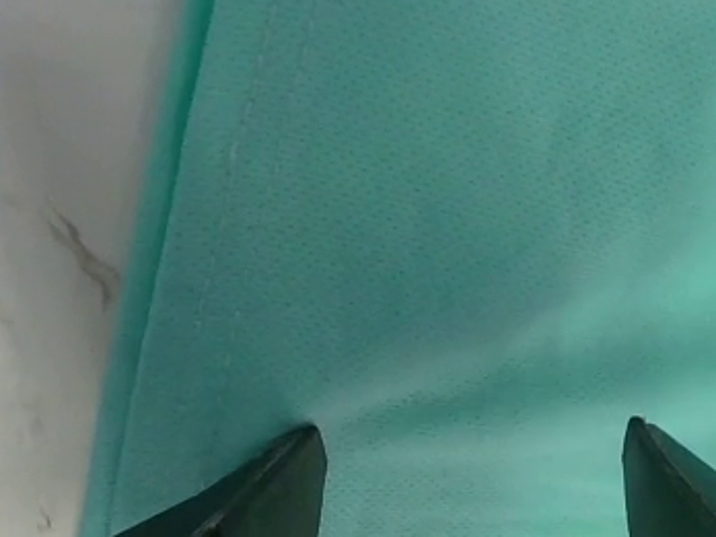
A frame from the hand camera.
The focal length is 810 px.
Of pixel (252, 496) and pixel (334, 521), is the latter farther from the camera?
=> yep
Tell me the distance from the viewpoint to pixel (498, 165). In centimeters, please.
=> 14.3 centimetres
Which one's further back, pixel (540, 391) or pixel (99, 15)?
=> pixel (540, 391)
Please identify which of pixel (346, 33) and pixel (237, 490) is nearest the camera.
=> pixel (237, 490)
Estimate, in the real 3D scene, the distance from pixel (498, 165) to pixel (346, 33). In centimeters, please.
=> 3.4 centimetres
